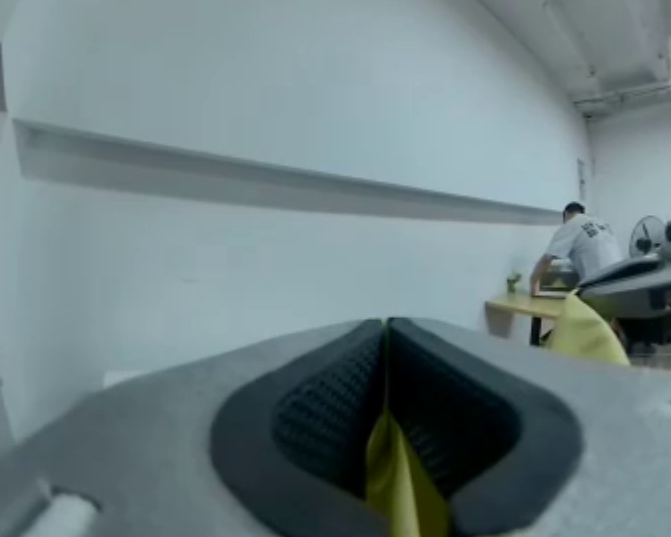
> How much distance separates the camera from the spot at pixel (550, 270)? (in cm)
About 198.1 cm.
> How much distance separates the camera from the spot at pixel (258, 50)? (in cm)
About 90.4 cm.
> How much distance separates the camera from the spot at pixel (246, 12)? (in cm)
About 84.3 cm.
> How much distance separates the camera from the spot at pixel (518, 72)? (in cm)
About 190.3 cm.
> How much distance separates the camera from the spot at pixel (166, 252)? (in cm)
About 104.5 cm.
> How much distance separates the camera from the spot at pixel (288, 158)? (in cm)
About 104.5 cm.
